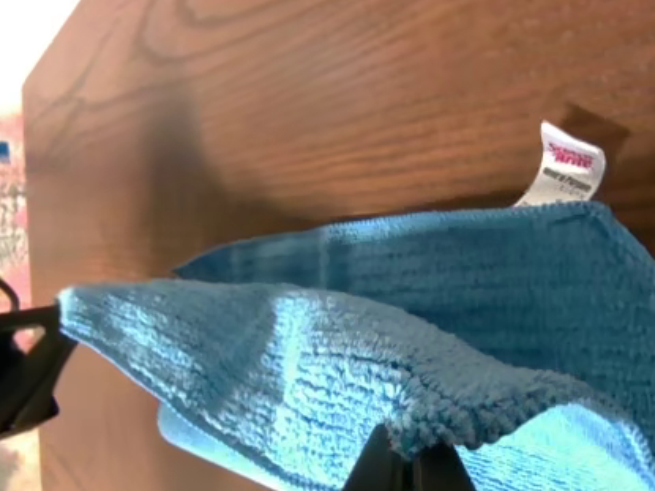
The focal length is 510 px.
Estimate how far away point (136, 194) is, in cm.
43.2
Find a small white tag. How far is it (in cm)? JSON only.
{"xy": [570, 172], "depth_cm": 15.5}
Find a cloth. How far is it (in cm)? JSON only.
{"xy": [493, 327], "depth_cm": 17.2}
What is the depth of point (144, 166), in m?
0.414
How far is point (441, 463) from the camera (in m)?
0.074
